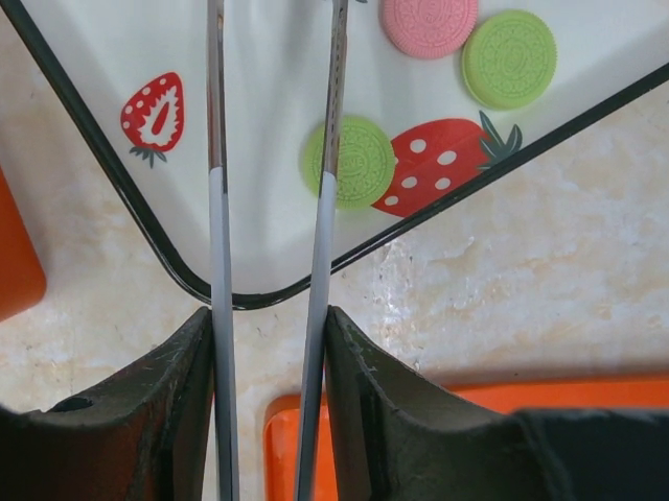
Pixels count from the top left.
For the tray at x=113, y=46 to line up with the gripper, a person would need to move it in this view to the right.
The photo shows the green cookie at x=510, y=52, relative to the tray at x=113, y=46, on the right.
For the pink cookie at x=427, y=25 to get to the tray at x=113, y=46, it must be dragged across the image to the left.
